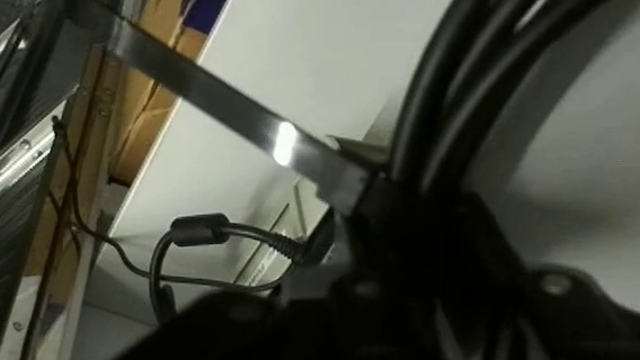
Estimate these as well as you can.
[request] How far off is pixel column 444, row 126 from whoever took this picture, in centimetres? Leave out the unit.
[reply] 16.1
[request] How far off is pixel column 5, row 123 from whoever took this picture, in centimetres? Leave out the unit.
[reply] 90.6
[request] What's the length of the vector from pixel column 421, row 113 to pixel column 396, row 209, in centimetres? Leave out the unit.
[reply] 1.9
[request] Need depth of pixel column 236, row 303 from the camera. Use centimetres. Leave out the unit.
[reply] 11.8
